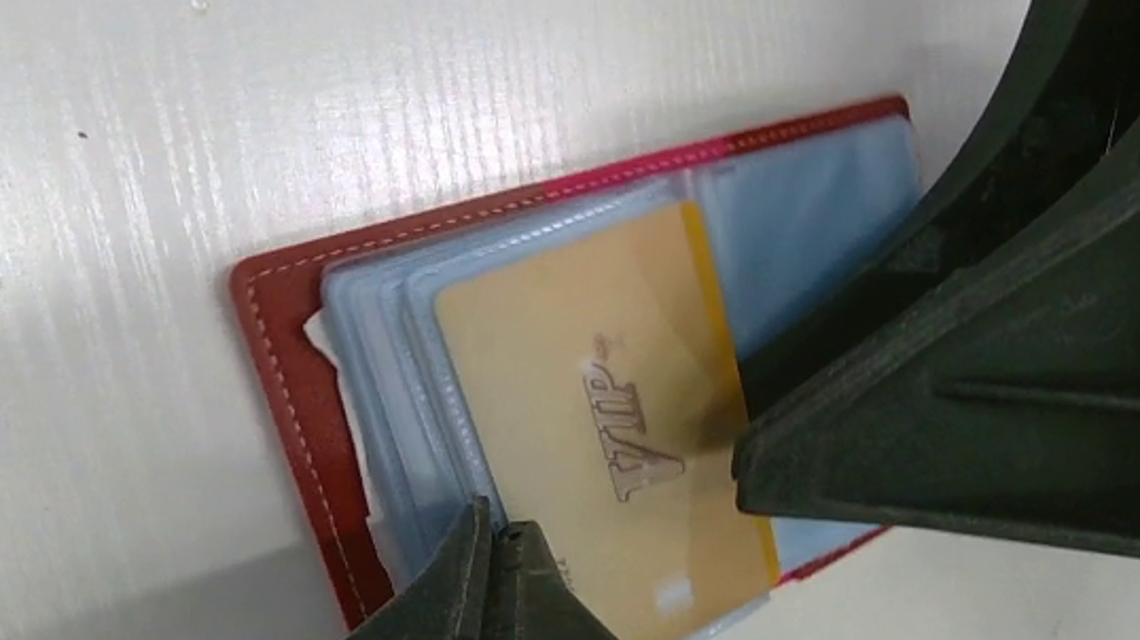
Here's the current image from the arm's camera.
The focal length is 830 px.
(1) To centre the card holder at (782, 246) in the photo, should the card holder at (782, 246) be slid right or left, as seen from the camera?
Solution: left
(2) To move the card holder at (782, 246) toward the middle of the image, do I slide it left or right?
Solution: left
